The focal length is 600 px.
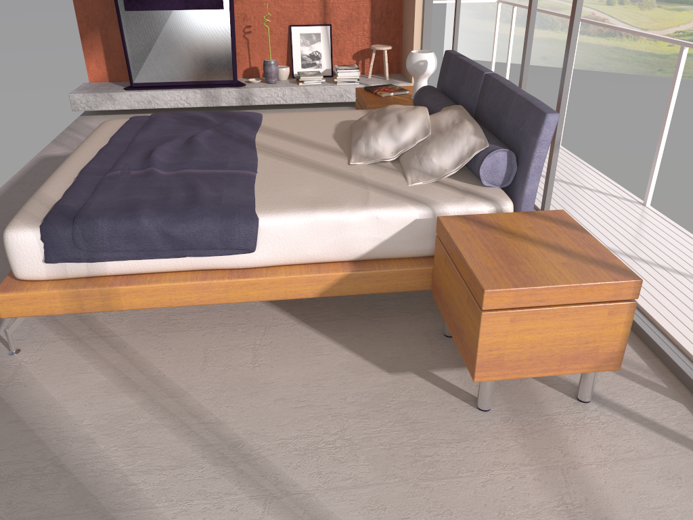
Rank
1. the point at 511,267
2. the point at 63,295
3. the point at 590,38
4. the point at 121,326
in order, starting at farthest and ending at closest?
the point at 590,38 → the point at 121,326 → the point at 63,295 → the point at 511,267

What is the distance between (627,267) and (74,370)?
7.32 ft

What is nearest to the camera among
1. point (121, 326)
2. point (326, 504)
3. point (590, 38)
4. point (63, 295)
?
point (326, 504)

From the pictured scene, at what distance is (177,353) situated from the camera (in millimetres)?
2637

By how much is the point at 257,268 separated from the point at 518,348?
1.18 metres

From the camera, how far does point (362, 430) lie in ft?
7.26

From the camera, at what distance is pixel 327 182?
2.90 meters

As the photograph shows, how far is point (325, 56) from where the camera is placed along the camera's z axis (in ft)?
22.0

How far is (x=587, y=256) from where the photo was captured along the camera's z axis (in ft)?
7.24

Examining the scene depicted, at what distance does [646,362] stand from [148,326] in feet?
7.33

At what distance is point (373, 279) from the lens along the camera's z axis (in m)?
2.68

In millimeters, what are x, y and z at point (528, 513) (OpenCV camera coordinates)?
(572, 795, 1883)

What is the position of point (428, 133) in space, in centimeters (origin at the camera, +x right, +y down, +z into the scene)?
(42, -65, 308)

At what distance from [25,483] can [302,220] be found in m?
1.40

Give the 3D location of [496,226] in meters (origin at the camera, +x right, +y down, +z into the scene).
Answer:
(0.61, -0.14, 2.45)

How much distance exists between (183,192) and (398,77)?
181 inches

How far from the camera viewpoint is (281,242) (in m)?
2.62

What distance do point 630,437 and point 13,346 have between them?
100 inches

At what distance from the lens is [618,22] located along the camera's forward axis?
65.6ft

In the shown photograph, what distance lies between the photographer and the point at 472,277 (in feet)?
6.94

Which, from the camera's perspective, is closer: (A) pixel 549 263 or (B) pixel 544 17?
(A) pixel 549 263

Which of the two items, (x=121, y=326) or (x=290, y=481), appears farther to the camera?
(x=121, y=326)

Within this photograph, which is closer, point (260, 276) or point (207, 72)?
point (260, 276)
